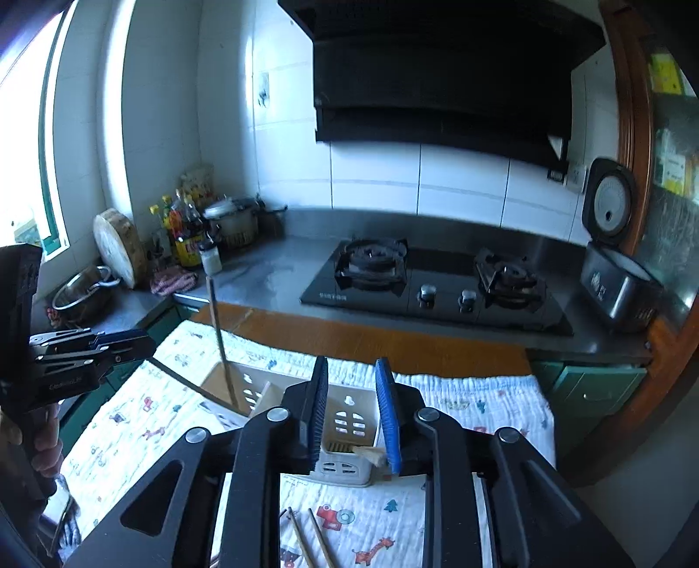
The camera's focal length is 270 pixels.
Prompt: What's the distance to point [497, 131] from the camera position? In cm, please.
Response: Roughly 65.5 cm from the viewpoint.

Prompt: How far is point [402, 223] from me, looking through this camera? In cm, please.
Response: I'd say 95.3 cm.

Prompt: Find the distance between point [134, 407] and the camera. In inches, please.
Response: Somewhere near 13.9 in.

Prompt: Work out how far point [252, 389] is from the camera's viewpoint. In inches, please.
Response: Somewhere near 11.8 in.

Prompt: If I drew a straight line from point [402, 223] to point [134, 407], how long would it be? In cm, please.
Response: I'd say 97.4 cm.

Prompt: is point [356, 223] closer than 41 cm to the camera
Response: No.

